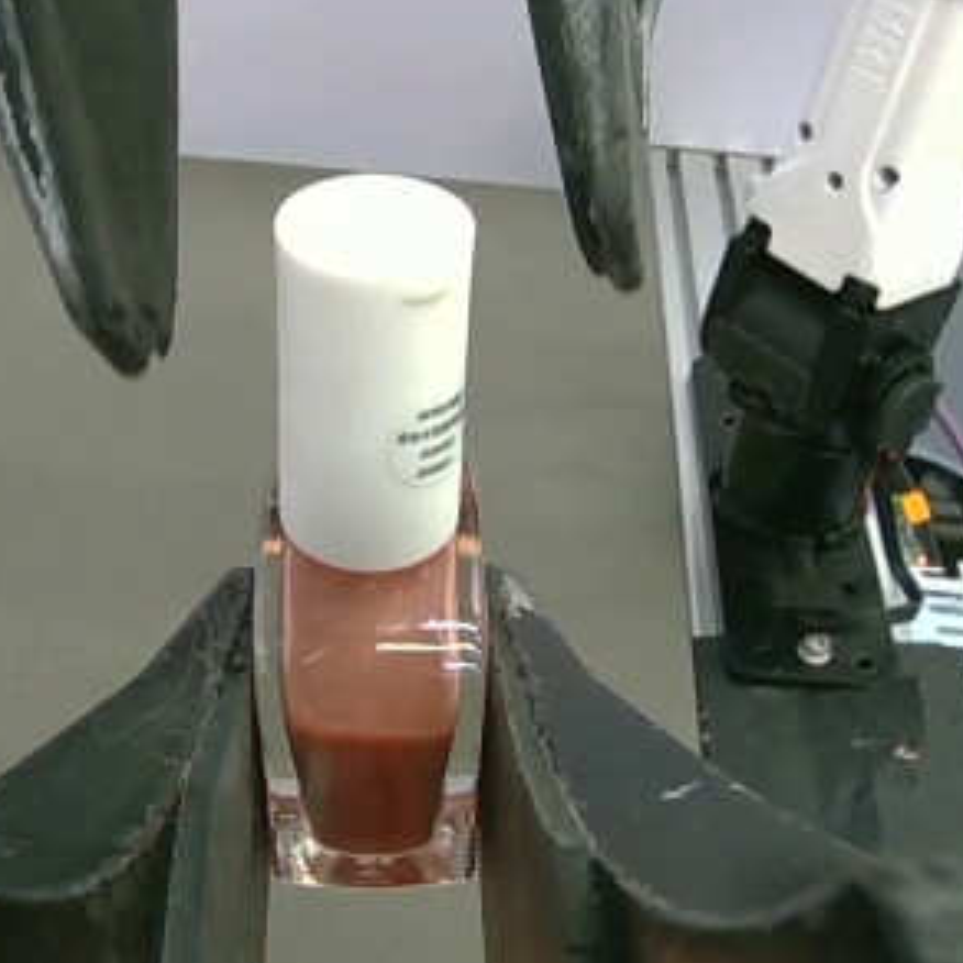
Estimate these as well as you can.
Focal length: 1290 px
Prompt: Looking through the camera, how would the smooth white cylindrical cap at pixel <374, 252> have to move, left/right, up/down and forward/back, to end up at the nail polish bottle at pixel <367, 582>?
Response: 0.0 inches to the left, 1.0 inches down and 0.6 inches forward

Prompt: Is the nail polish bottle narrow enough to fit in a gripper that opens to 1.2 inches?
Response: Yep

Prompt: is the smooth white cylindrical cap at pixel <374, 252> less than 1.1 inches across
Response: Yep

